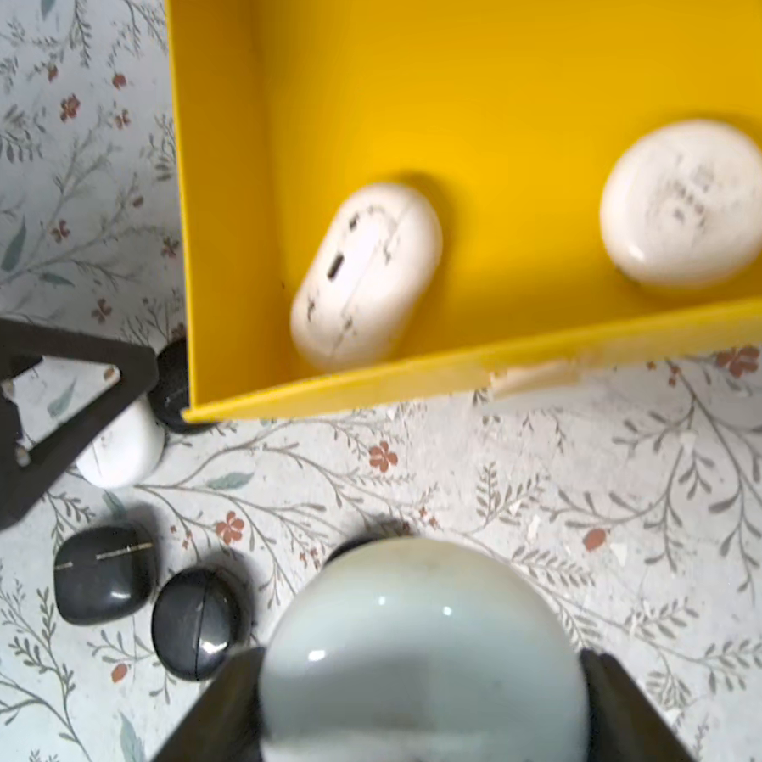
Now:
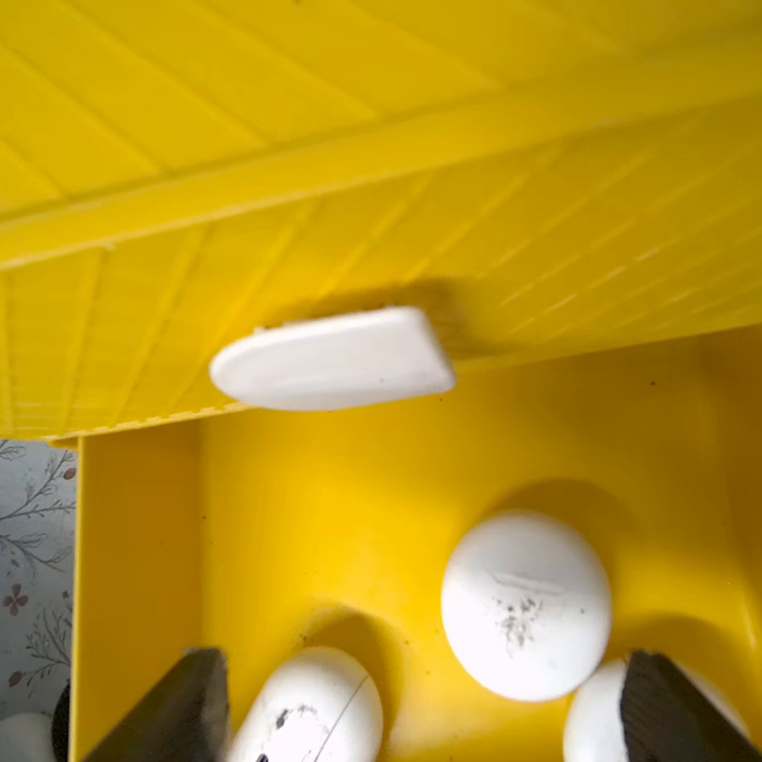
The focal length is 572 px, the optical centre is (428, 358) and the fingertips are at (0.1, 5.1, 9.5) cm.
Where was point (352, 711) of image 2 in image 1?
[416, 211]
